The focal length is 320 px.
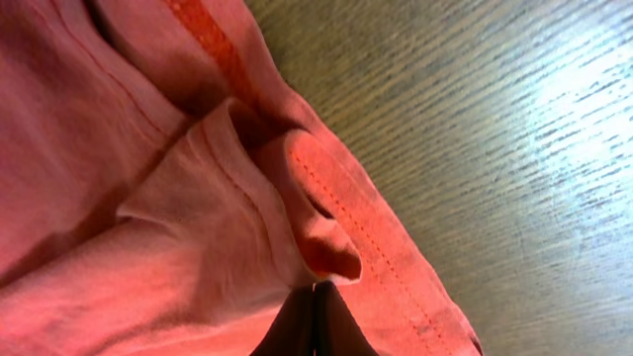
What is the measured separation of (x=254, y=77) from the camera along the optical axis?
81mm

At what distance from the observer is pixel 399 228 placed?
0.335 ft

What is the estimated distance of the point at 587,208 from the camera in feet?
0.307

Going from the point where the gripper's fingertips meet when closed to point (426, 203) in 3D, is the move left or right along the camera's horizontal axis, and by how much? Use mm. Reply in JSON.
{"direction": "right", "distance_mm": 35}

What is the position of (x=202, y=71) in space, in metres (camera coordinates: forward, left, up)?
(0.082, 0.029, 0.027)

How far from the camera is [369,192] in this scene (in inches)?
3.77

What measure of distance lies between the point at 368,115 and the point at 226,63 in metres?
0.039

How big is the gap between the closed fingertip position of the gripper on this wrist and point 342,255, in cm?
1.6

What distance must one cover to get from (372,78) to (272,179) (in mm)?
38

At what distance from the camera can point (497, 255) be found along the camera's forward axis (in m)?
0.107

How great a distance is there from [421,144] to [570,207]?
50 millimetres

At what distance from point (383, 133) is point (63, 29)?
0.087 m

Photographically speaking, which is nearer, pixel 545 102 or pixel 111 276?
pixel 545 102

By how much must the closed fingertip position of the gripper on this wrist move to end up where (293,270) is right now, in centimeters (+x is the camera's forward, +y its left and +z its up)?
(0.1, 0.6, 0.7)

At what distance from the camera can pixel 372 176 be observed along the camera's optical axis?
0.096m

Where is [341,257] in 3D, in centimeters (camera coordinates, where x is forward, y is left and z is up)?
(10.3, -0.9, -2.6)

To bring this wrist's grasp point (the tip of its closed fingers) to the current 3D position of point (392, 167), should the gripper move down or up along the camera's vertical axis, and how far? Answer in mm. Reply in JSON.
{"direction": "up", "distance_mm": 38}

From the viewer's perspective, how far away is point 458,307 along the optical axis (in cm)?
12.1

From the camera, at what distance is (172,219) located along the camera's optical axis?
0.102 meters

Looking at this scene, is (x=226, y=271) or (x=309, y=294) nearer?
(x=309, y=294)

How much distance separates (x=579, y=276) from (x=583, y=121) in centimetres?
5.9

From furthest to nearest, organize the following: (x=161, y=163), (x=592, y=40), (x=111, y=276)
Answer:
(x=111, y=276) > (x=161, y=163) > (x=592, y=40)

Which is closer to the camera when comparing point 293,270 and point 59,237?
point 293,270

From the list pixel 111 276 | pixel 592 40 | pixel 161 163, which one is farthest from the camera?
pixel 111 276

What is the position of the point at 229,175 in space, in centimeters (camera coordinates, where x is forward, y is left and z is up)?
(8.9, 2.3, 0.0)

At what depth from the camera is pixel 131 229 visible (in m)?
0.109

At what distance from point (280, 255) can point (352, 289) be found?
0.107 feet
